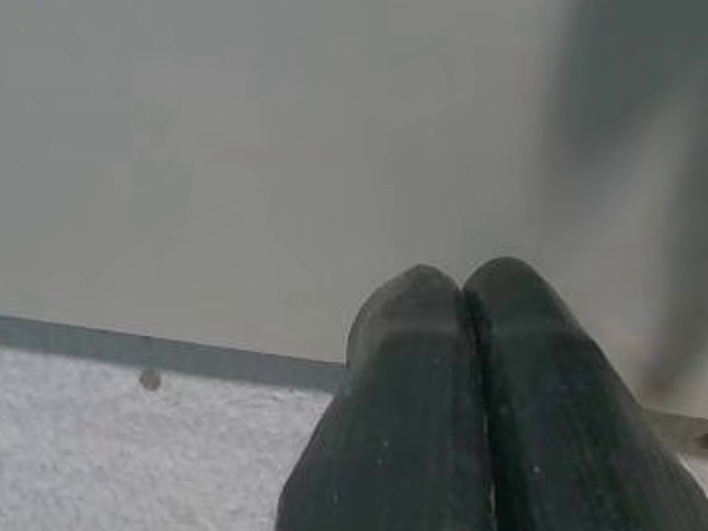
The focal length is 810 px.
the surface at (283,82) camera range ... 3.8 inches.
lens-to-surface at (671,313) distance ... 3.9 inches.
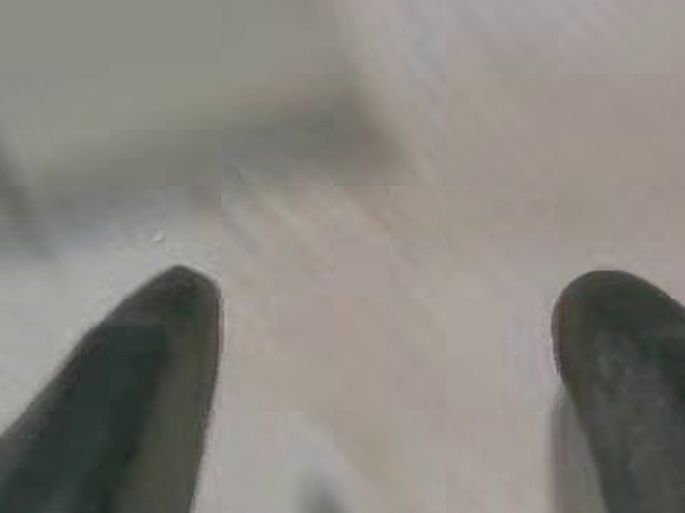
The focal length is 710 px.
the surface at (76,146) camera range ... 4.4 inches.
lens-to-surface at (427,491) distance ... 5.3 inches.
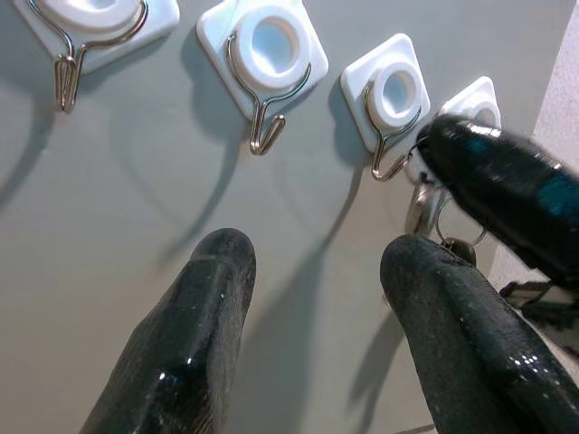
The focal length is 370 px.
the surface at (177,231) camera range ... 5.5 inches.
lens-to-surface at (248,36) distance ... 5.0 inches.
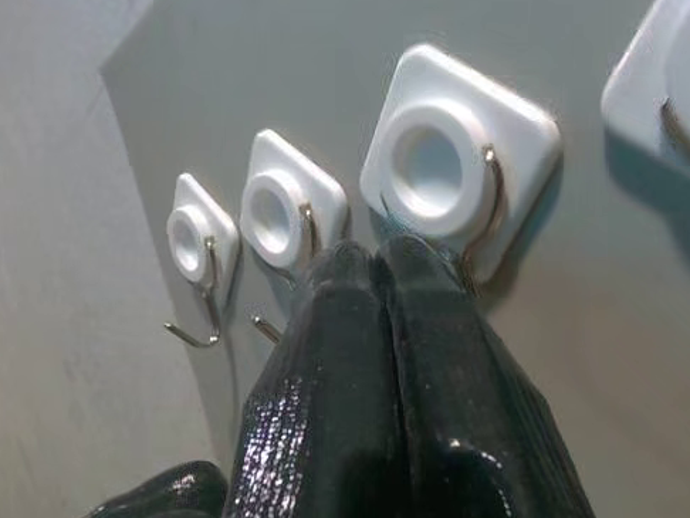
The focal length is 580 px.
the surface at (533,317) camera range ... 4.9 inches.
lens-to-surface at (71,64) distance ... 11.3 inches.
